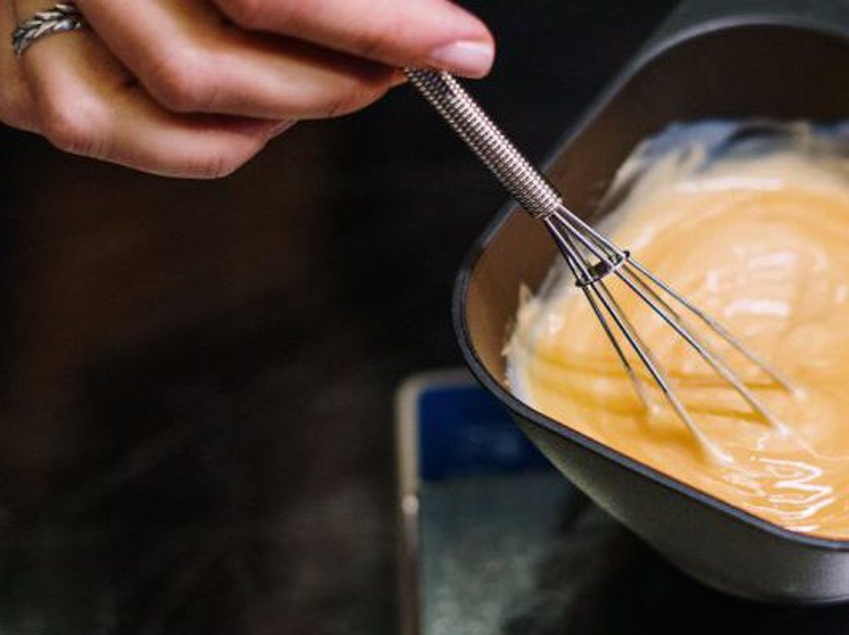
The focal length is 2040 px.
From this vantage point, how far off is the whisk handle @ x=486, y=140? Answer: About 37.6 cm.
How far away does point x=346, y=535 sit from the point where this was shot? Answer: About 49.1 cm.
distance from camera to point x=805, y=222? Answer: About 46.3 cm.
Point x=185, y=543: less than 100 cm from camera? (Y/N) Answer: Y.
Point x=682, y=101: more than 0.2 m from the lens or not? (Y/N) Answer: Y.
